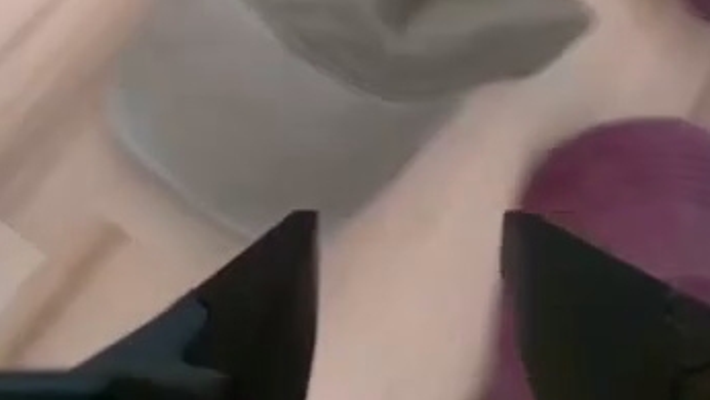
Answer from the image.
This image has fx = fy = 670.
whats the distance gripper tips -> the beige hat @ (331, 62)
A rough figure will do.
Roughly 175 millimetres.
